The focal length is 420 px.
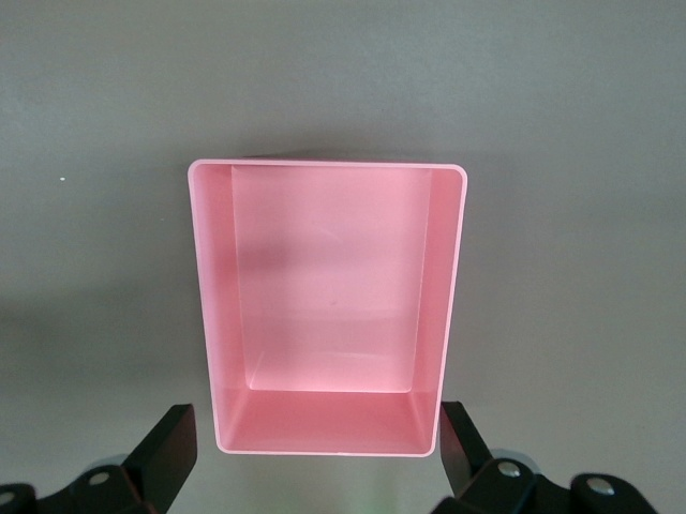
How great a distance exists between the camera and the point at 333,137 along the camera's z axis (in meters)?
0.438

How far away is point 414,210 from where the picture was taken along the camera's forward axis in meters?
0.463

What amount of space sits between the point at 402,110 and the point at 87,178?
0.350 metres

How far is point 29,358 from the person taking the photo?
52.9cm

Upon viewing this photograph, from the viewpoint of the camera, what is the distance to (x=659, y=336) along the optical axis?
51.8cm

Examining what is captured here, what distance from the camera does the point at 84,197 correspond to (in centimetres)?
46.0

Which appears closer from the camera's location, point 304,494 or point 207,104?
point 207,104

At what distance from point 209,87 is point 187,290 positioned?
0.765ft

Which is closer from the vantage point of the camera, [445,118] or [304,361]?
[445,118]

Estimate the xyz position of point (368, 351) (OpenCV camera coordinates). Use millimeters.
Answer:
(29, 118, 526)

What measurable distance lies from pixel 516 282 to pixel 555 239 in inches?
2.60

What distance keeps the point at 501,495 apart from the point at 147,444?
0.316ft

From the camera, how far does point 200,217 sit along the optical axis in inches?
14.88

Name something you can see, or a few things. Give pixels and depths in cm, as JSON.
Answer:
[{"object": "pink bin", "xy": [209, 312], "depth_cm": 40.9}]

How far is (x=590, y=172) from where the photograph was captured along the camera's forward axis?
450mm

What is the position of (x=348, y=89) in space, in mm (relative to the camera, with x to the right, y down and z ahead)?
(4, -173, 422)

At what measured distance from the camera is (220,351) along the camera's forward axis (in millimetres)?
447

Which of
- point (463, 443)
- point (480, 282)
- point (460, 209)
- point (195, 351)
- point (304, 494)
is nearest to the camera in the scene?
point (463, 443)
